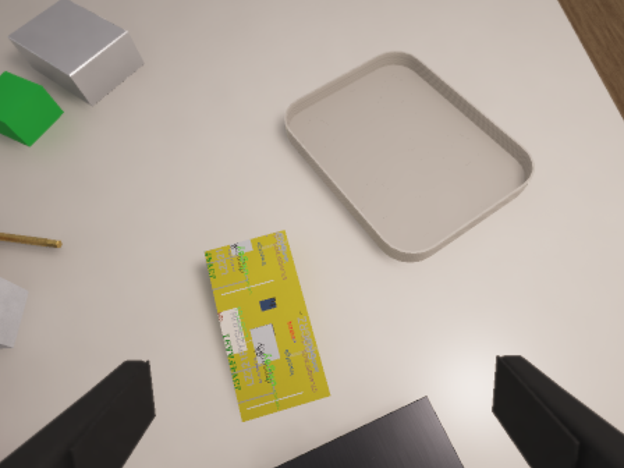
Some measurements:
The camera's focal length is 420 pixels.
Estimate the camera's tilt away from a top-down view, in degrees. 28
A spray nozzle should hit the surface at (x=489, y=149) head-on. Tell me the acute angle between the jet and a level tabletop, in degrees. 89
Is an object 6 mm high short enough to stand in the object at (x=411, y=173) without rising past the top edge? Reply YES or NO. YES.
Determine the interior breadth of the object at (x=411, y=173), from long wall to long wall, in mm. 131
